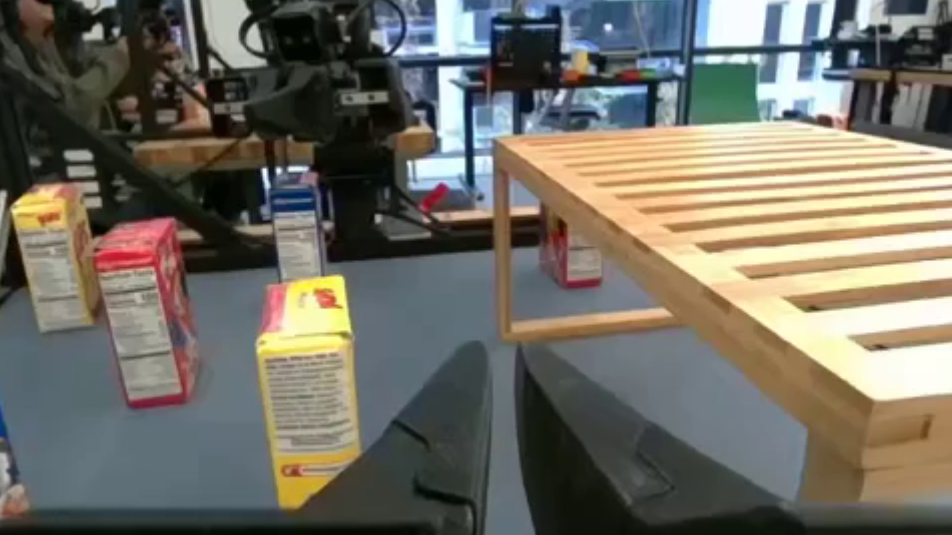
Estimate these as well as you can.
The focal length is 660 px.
Q1. Tell me the sideways offset of the red box seen at column 137, row 251 relative to the end effector. Give it in centimetres. Leave out the unit. Positive means left.
A1. +22.0

Q2. Given the gripper's current pointing direction, how far ahead of the fingertips is the red box seen at column 137, row 251 in centimetres? Leave out the unit.
A2. 31.5

